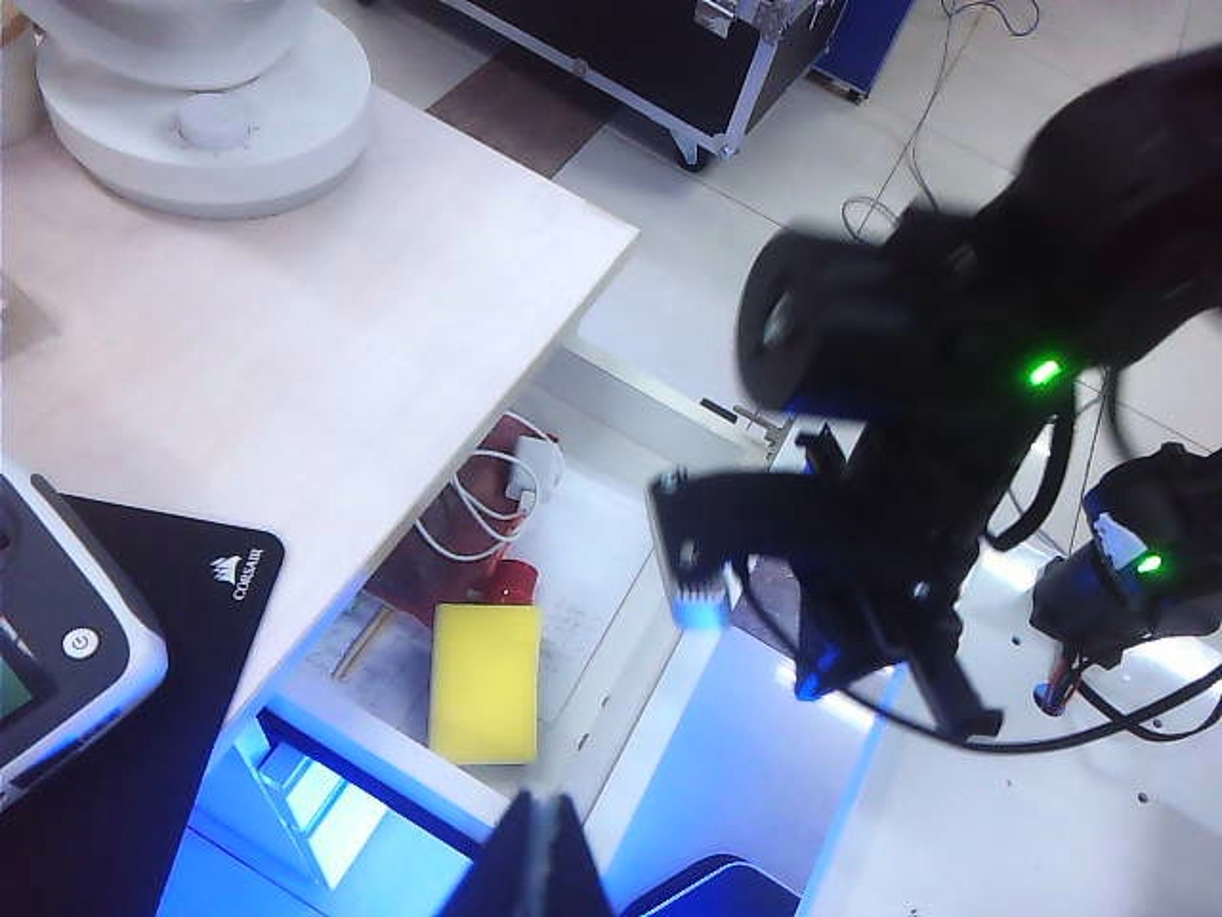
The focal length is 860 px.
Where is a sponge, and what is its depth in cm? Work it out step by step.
Location: (485, 644)
Endpoints: (481, 762), (488, 605)
Apparent size = sqrt((488 - 481)**2 + (762 - 605)**2) = 157 px
Physical size ~ 9.9 cm
Distance = focal length * physical size / apparent size = 860 * 9.9 / 157 = 54.2 cm
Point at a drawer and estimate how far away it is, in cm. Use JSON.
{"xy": [617, 654], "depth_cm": 64.9}
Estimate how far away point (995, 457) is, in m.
0.305
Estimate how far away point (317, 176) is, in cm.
58.1
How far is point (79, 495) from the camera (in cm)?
45.7
